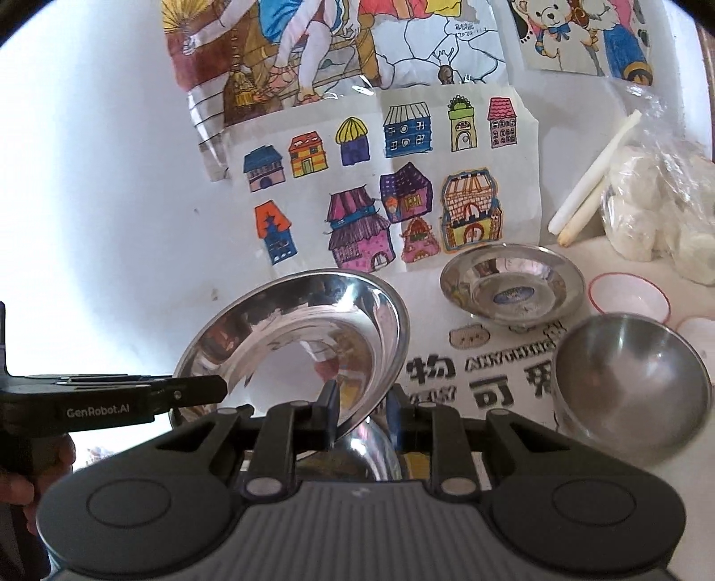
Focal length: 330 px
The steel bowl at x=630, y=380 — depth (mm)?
around 176 millimeters
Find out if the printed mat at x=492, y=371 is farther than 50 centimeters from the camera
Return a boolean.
false
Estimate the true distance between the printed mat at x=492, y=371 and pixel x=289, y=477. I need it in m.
around 0.232 meters
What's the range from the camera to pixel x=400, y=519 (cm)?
around 4.8 centimeters
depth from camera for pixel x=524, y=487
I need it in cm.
around 5.1 centimeters
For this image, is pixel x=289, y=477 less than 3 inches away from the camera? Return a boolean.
true
